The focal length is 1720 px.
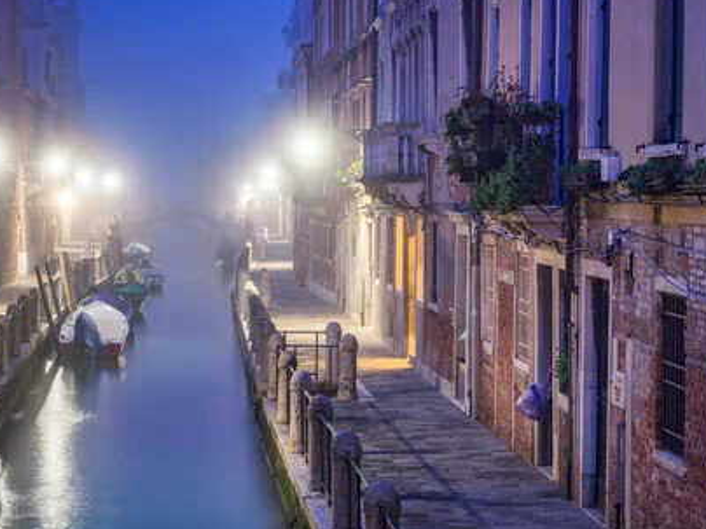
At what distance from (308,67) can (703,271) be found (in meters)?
41.5

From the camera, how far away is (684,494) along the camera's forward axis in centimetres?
1234

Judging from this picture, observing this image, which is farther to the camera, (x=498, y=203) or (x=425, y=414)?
(x=425, y=414)

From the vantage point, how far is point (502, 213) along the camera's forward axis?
17.6 m

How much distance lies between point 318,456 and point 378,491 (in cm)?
459

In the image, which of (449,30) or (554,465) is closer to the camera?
(554,465)

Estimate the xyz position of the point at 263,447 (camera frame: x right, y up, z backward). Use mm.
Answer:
(-1270, -2596, -24258)

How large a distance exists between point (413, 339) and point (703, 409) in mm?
15666

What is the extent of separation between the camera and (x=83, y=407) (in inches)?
1128

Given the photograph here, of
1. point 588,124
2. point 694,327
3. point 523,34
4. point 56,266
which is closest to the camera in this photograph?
point 694,327

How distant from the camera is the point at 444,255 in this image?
81.0 ft

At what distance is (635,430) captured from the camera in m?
13.6

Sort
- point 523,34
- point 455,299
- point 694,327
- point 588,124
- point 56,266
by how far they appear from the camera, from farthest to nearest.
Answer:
point 56,266 → point 455,299 → point 523,34 → point 588,124 → point 694,327

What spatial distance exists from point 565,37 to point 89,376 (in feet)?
62.5

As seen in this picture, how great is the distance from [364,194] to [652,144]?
2170 centimetres

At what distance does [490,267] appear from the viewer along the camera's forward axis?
2040 cm

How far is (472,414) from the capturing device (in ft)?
68.3

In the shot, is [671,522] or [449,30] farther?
[449,30]

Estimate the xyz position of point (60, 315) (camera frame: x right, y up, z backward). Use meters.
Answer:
(-6.88, -1.20, -40.00)

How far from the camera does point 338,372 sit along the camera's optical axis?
79.5ft

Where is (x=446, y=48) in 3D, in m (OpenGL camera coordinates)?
(1.29, 3.01, -24.12)

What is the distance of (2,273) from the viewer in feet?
162

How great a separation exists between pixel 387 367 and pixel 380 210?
18.4ft
